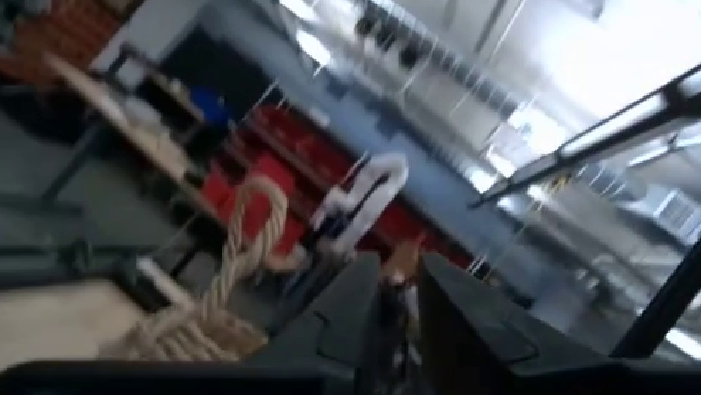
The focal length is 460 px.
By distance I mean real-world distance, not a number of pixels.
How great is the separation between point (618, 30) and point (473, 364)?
11.178 ft

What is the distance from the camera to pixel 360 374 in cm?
5.8

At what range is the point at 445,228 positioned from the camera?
16.425 feet

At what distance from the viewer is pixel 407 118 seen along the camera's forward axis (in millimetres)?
5159

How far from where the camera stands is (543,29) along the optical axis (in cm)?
329.1

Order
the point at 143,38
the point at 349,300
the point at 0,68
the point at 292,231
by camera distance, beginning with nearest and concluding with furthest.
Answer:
1. the point at 349,300
2. the point at 292,231
3. the point at 0,68
4. the point at 143,38

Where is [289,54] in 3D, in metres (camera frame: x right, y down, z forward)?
(-0.693, -1.634, 5.248)

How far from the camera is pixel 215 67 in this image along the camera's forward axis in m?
5.11

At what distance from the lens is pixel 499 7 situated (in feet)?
11.29

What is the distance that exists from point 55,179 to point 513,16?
3.37 m

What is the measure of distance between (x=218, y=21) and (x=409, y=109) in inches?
93.40

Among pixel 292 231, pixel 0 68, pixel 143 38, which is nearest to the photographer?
pixel 292 231

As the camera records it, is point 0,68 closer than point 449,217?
Yes

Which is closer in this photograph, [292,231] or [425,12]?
[292,231]

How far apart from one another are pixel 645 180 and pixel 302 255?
303.5cm

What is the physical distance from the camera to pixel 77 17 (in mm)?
4078

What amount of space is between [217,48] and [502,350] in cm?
556.1

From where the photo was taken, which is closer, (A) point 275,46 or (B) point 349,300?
(B) point 349,300

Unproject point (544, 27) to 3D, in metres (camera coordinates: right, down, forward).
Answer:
(1.407, -1.231, 3.266)

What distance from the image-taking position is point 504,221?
505.0cm

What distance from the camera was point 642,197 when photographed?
376.1cm

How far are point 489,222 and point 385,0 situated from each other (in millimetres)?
2562

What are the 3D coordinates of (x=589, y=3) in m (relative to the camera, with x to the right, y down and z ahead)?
(1.509, -1.223, 2.826)
